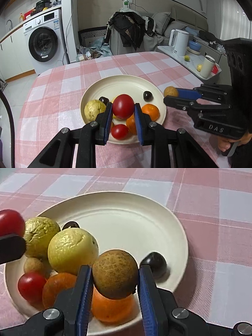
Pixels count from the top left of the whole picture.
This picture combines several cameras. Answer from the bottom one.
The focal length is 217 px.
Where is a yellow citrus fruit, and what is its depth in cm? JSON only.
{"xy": [72, 244], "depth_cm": 19.3}
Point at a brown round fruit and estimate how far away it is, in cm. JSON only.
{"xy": [115, 273], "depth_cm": 10.9}
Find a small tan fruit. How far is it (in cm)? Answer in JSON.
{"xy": [36, 264], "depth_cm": 21.1}
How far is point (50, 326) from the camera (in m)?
0.072
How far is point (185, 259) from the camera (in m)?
0.188
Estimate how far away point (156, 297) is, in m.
0.092
